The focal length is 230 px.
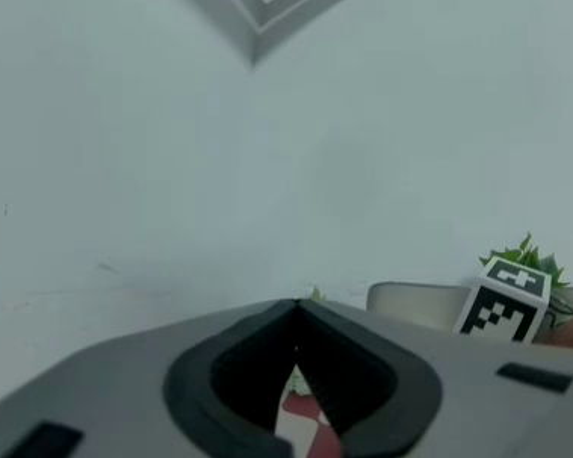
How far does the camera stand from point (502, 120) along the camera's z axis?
1.253ft

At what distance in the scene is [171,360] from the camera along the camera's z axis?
2.44 inches

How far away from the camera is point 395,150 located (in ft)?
1.649

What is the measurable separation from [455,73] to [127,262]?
0.873 m

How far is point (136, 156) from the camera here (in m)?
0.375

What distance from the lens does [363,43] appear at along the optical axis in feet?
1.637

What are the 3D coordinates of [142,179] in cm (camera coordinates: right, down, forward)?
(-28.1, -9.0, 39.7)

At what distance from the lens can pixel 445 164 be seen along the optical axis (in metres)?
0.458

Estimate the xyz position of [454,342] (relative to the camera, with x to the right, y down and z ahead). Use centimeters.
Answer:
(5.8, 4.3, 6.7)

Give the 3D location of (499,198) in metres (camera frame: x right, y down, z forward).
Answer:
(0.503, -0.054, 0.411)

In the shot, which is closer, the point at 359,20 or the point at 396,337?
the point at 396,337

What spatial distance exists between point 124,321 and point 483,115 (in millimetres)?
920

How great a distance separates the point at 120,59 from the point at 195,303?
0.576 m

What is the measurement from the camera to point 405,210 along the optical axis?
50.7cm

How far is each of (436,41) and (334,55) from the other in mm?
296

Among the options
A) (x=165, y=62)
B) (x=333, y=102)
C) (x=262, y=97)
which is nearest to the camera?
(x=165, y=62)

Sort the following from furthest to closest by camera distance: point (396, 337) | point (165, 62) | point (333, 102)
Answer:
1. point (333, 102)
2. point (165, 62)
3. point (396, 337)

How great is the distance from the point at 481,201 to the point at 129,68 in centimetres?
79.8

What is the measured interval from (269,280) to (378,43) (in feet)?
2.497

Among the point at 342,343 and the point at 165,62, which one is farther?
the point at 165,62

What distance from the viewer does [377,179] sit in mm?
528

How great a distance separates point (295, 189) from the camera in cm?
61.5

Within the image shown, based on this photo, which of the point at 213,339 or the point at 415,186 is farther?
the point at 415,186
